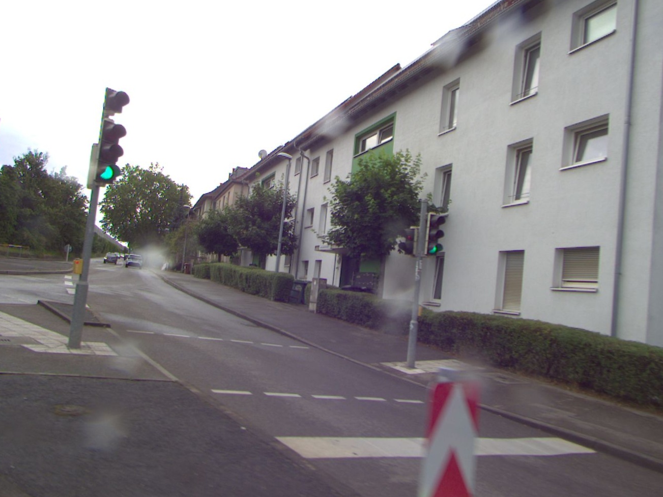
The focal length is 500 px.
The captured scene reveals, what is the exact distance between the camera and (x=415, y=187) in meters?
16.9

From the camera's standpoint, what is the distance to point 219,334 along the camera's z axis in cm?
1091

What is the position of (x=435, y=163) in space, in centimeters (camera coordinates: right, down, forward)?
(343, -271, 1695)

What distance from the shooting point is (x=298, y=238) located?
28624 millimetres

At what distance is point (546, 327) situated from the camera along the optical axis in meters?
10.4

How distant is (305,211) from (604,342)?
2022cm

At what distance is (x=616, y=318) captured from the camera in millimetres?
10066

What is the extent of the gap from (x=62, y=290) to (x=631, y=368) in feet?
46.4

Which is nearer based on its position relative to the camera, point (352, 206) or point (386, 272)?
point (352, 206)

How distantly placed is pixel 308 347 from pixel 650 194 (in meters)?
7.52

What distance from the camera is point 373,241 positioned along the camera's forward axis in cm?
1597

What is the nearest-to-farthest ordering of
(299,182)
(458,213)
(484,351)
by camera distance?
(484,351) < (458,213) < (299,182)

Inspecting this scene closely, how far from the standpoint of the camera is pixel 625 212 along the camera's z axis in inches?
407

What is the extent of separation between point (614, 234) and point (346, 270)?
13306 millimetres

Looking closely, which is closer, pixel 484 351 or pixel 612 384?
pixel 612 384

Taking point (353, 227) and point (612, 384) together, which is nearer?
point (612, 384)

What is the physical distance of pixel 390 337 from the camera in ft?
45.5

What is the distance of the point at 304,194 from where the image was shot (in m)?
28.8

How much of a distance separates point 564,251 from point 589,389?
3.35m

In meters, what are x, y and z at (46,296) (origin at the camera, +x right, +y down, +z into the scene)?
(-7.22, 1.16, 12.34)

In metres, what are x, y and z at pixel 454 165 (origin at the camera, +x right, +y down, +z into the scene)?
(3.81, -2.50, 15.87)

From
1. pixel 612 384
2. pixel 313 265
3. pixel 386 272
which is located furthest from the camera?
pixel 313 265

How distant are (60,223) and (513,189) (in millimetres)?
51283
